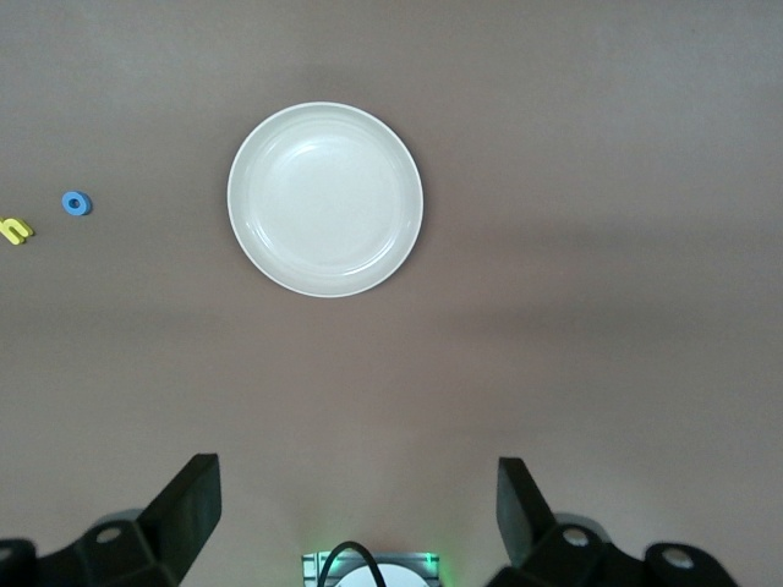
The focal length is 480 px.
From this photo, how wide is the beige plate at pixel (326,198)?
200 millimetres
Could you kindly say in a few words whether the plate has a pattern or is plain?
Plain and glossy, no pattern
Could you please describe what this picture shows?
A round white plate and two small letter-shaped pieces, one blue and one yellow, lie on a plain greyish-brown surface, with the black fingers of a gripper at the bottom edge.
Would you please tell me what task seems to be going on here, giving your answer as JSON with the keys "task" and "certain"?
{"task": "possibly picking up the small letter-shaped pieces and placing them on the plate", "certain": false}
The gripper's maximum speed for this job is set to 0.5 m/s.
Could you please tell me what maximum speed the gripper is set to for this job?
The gripper's maximum speed is set to 0.5 m/s.
